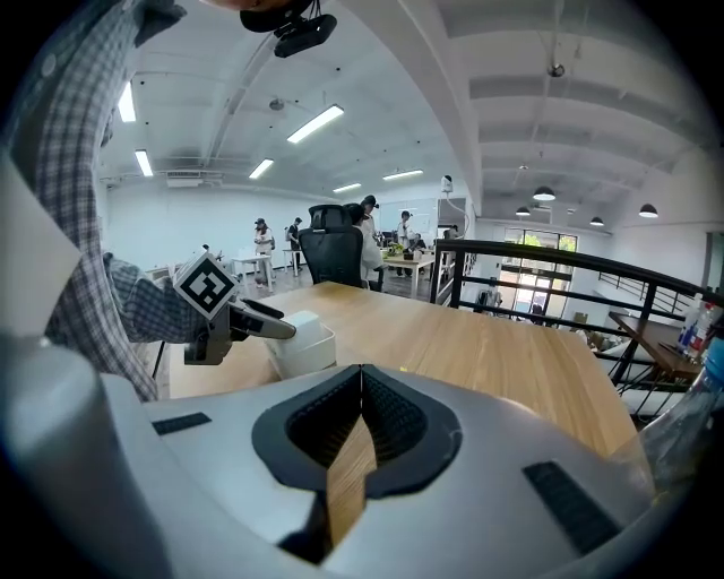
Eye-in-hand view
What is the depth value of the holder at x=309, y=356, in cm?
29.8 centimeters
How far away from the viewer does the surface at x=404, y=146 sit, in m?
3.904 meters
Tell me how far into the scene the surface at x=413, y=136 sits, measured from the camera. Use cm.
339.3 centimeters
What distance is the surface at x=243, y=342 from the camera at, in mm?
394 millimeters
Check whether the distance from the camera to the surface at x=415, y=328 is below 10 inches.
No
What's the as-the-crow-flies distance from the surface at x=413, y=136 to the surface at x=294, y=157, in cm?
344.2 centimeters
